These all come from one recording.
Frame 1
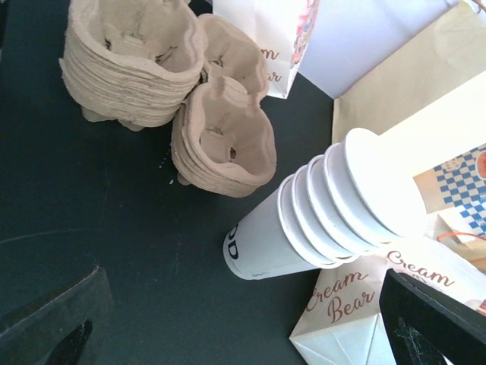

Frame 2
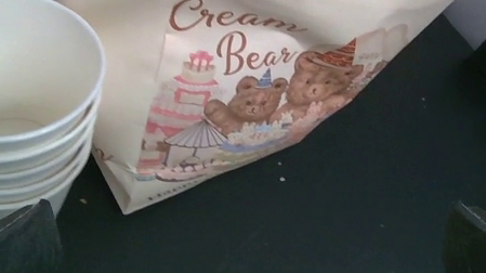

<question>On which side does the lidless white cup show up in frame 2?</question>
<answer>Left.</answer>
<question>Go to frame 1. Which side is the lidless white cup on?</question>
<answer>Right.</answer>
